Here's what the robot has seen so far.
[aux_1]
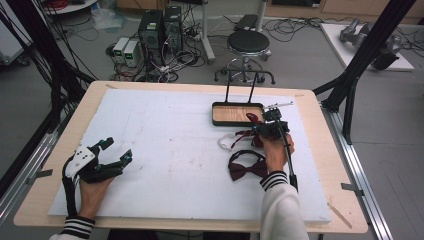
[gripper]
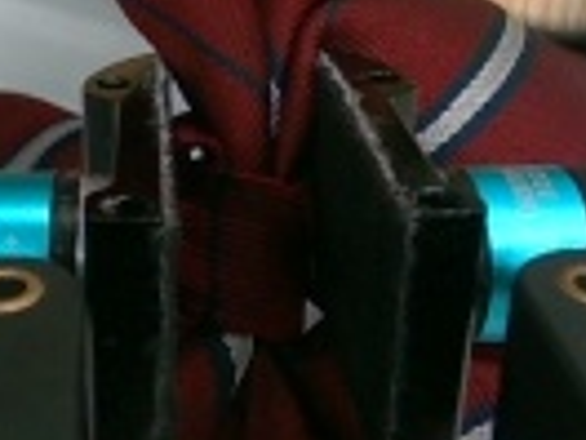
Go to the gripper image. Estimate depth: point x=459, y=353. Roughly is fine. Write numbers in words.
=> Eight centimetres
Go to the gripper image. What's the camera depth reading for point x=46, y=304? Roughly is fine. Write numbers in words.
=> Six centimetres
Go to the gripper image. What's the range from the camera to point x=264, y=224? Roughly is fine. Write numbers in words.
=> Ten centimetres
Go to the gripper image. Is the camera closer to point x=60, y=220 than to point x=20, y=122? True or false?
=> True
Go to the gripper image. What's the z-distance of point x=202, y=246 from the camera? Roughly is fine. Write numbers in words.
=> Ten centimetres
